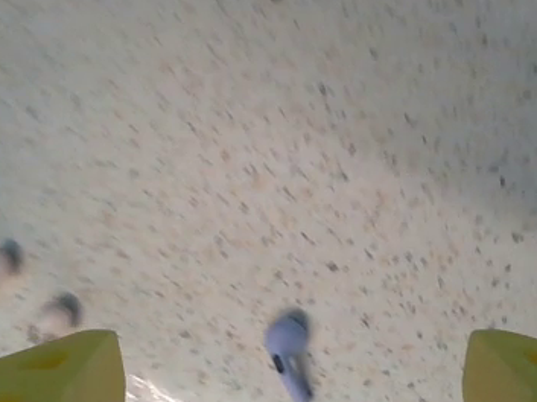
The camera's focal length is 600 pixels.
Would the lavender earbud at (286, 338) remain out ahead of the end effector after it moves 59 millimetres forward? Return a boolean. true
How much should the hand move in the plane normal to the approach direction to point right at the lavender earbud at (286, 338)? left 1 millimetre and down 98 millimetres
